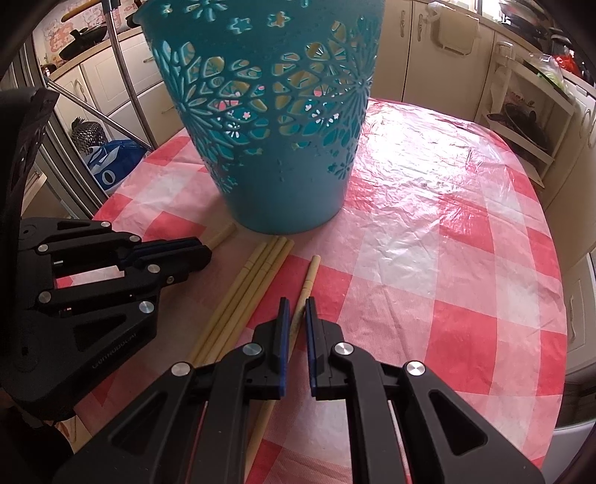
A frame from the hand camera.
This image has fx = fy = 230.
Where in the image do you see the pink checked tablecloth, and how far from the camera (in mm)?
x=428, y=261, 144 mm
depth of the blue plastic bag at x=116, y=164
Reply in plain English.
Around 486 mm.
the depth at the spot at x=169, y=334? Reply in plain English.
Somewhere near 125 mm.
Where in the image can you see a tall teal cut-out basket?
x=283, y=149
